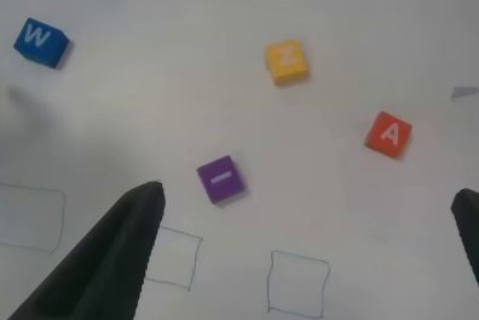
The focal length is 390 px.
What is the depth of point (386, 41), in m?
0.36
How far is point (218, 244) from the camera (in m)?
0.33
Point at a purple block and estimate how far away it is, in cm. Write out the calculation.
Pixel: (220, 178)
Edges: (213, 162), (228, 196)
Size in pixels = sqrt((228 - 213)**2 + (196 - 162)**2) = 37 px
True size ~ 3.1 cm
Depth = focal length * true size / size in pixels = 390 * 3.1 / 37 = 32.7 cm
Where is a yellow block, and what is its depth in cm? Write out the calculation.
Pixel: (287, 63)
Edges: (280, 42), (292, 80)
Size in pixels = sqrt((292 - 280)**2 + (80 - 42)**2) = 40 px
True size ~ 3.5 cm
Depth = focal length * true size / size in pixels = 390 * 3.5 / 40 = 34.1 cm
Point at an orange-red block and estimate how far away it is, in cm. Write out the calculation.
Pixel: (392, 130)
Edges: (381, 152), (397, 119)
Size in pixels = sqrt((397 - 381)**2 + (152 - 119)**2) = 37 px
True size ~ 3.1 cm
Depth = focal length * true size / size in pixels = 390 * 3.1 / 37 = 32.7 cm
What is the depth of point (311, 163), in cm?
34.3
